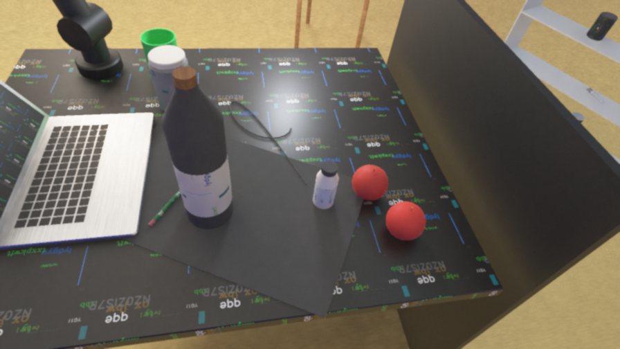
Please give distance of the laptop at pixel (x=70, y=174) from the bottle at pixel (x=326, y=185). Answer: 0.505m.
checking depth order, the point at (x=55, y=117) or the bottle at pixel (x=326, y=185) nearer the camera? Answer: The bottle at pixel (x=326, y=185).
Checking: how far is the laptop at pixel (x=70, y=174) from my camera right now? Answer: 0.726m.
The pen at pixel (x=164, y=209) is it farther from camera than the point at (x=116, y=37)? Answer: Nope.
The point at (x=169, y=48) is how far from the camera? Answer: 0.826m.
